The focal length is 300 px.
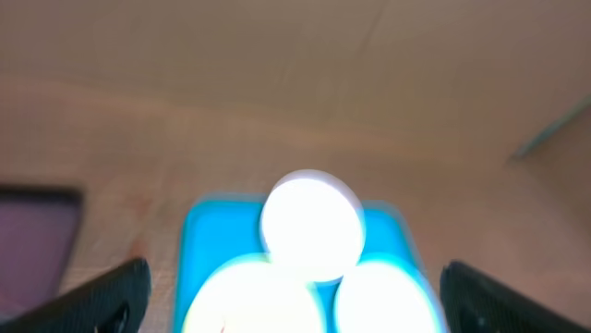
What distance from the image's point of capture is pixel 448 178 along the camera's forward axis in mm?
794

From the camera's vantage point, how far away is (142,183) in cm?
49.9

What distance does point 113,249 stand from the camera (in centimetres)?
41.9

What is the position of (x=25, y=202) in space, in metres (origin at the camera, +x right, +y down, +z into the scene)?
(-0.382, 0.048, 0.417)

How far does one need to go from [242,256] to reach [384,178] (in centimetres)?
39.1

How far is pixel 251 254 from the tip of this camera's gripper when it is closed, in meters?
0.403

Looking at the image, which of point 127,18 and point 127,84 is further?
point 127,84

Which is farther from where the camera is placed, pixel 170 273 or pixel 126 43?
pixel 126 43

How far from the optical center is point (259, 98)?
67.0 cm

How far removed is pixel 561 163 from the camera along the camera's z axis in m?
0.911

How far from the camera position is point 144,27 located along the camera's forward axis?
522mm

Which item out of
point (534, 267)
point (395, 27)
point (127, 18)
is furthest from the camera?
point (534, 267)

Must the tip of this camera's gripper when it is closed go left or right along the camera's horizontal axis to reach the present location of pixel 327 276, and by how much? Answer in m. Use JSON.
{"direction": "right", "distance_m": 0.051}

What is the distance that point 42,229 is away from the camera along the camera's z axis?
40.1 cm

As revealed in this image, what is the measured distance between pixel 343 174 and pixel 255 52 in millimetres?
314

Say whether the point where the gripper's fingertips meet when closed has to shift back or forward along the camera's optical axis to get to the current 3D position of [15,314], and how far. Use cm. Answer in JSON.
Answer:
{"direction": "forward", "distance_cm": 24.3}

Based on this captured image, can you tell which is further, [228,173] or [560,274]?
[560,274]

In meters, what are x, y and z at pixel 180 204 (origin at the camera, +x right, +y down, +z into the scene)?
(-0.193, 0.061, 0.497)

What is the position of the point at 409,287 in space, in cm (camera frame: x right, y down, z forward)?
(19.7, 20.9, 52.3)

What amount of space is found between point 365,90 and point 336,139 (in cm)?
13.4

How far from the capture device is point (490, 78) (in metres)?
0.710

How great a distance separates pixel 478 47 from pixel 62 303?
0.782 m

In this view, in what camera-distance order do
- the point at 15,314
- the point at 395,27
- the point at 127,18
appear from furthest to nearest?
the point at 395,27 → the point at 127,18 → the point at 15,314

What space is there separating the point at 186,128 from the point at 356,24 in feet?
1.282

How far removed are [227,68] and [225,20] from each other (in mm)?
96

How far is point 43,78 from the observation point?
0.570 metres

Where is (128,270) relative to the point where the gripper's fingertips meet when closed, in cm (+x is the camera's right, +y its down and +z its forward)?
(-4.6, -0.5, -1.3)
